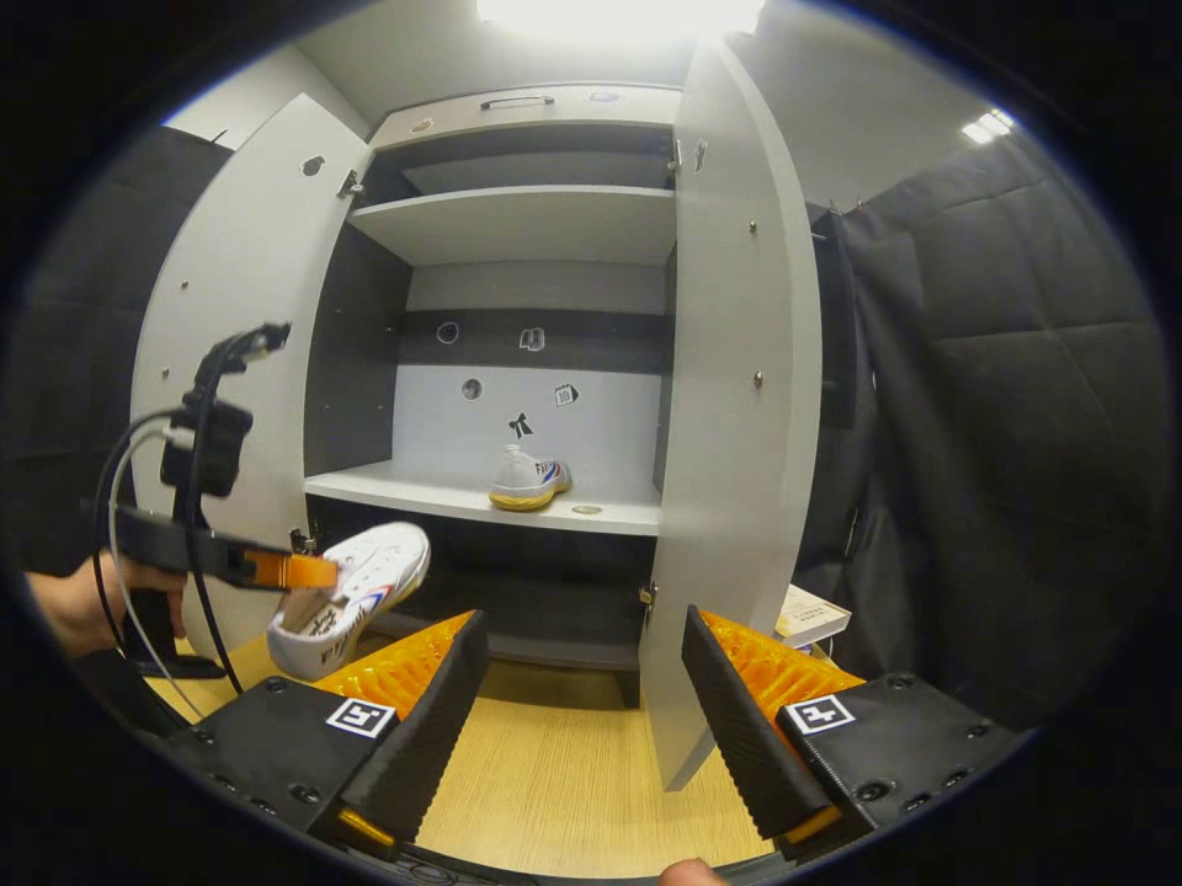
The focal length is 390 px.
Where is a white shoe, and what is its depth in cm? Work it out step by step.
Position in the image: (530, 478)
Opposite edges: (497, 471), (554, 494)
Apparent size = sqrt((554 - 497)**2 + (494 - 471)**2) = 61 px
Physical size ~ 6.9 cm
Distance = focal length * physical size / apparent size = 390 * 6.9 / 61 = 44.1 cm
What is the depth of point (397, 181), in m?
0.453
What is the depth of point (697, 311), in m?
0.304
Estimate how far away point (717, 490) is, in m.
0.233
